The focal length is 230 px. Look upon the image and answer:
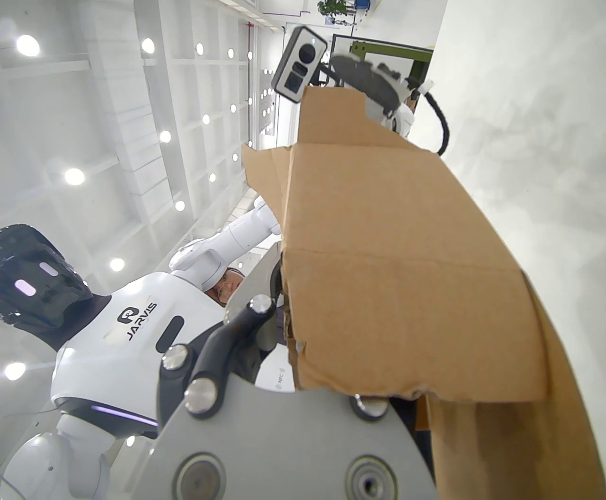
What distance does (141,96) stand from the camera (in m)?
4.08

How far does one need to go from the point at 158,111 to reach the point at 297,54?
18.945 ft

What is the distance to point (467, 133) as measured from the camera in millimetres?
329

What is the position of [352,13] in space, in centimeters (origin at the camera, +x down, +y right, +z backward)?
(-466.0, 121.8, -434.0)

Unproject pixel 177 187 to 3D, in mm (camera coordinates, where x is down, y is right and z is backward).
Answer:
(-1246, -2897, -5511)

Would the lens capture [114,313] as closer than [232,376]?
No

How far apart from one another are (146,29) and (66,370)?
5.87 meters

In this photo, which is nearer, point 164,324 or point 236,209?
point 164,324

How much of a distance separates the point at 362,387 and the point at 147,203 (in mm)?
5593

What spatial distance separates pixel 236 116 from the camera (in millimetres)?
6860

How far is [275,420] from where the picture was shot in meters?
0.05

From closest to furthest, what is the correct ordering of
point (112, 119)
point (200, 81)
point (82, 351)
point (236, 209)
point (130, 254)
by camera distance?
point (82, 351) < point (112, 119) < point (130, 254) < point (200, 81) < point (236, 209)

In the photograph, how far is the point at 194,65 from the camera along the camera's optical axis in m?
4.98

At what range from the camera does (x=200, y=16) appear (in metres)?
4.72

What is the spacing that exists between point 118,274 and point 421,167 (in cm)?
549.5

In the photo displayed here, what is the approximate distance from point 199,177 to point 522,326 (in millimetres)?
6652

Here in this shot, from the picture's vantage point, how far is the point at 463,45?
13.84 inches

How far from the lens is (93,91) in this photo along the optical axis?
3.37 meters

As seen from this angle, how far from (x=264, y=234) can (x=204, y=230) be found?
6.14 meters

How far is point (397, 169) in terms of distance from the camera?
9.9 cm

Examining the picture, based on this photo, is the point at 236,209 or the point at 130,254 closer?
the point at 130,254

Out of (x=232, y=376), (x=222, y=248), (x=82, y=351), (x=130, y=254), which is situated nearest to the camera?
(x=232, y=376)

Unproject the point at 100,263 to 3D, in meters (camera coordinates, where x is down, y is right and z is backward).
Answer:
(0.470, -3.529, -3.958)
